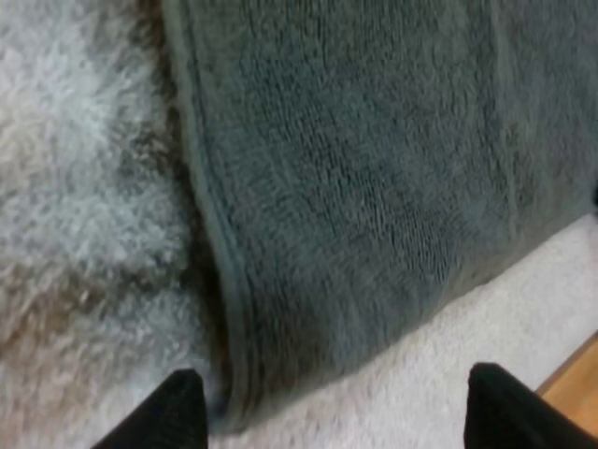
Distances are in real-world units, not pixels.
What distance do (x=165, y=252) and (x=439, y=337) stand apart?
141 millimetres

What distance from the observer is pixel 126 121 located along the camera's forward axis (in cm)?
11.7

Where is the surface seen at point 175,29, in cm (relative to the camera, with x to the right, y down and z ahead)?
(-2.9, -4.4, 12.1)

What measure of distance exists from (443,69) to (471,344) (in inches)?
4.95

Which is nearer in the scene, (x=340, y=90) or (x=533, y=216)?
(x=340, y=90)

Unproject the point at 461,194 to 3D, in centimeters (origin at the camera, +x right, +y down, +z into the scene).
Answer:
(5.6, -1.5, 21.5)

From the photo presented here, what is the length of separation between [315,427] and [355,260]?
0.057m

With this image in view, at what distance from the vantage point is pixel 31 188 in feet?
0.347

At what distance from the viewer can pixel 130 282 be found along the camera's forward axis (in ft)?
0.409

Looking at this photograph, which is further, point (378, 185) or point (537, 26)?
point (537, 26)

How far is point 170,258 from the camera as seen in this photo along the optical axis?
0.430ft

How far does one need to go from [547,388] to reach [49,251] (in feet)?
1.045

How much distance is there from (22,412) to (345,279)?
0.090 m

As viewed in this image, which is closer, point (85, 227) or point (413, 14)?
point (85, 227)

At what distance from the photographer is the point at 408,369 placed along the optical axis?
222mm

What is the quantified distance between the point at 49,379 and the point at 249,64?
82mm

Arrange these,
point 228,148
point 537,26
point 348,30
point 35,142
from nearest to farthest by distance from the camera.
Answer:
point 35,142 → point 228,148 → point 348,30 → point 537,26

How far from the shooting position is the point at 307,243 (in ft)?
0.520

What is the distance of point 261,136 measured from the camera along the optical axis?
0.142m

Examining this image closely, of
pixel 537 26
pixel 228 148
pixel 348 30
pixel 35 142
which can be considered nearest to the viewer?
pixel 35 142

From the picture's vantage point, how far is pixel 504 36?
223 millimetres

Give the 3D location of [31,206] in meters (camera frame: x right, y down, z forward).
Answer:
(-0.052, -0.005, 0.106)

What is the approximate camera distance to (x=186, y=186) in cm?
13.1
